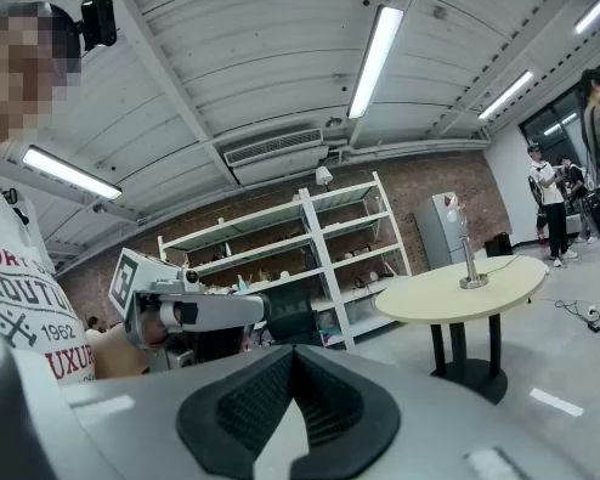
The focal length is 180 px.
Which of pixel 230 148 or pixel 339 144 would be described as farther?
pixel 339 144

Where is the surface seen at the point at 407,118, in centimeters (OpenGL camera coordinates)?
(174.0, 199.8, -248.8)

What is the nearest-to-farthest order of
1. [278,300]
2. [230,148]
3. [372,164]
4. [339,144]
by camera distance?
1. [278,300]
2. [230,148]
3. [339,144]
4. [372,164]

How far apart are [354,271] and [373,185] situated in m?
1.247

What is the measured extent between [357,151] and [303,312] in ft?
7.581

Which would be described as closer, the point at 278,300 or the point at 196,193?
the point at 278,300

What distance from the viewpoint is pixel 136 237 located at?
8.685 feet

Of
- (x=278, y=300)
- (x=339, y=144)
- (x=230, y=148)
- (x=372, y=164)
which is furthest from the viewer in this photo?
(x=372, y=164)

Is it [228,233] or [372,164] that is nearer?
[228,233]

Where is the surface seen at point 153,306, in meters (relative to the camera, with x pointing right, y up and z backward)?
(-0.170, -0.075, -0.169)

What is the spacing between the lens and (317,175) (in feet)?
7.280

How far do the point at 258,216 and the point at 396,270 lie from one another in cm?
217.2

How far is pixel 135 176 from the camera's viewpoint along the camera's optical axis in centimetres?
182.7

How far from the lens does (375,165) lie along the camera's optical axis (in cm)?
293.8

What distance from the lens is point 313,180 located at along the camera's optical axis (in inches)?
111.70

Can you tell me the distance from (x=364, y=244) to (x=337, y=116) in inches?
72.76

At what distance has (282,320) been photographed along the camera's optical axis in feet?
5.268

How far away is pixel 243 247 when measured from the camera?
8.542ft

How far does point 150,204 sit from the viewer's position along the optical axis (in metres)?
2.630

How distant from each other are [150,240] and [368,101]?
12.202 feet

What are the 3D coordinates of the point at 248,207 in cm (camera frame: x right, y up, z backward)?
(-78.9, 51.1, -274.6)

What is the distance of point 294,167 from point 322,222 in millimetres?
912

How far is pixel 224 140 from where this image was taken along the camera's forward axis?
6.693 ft
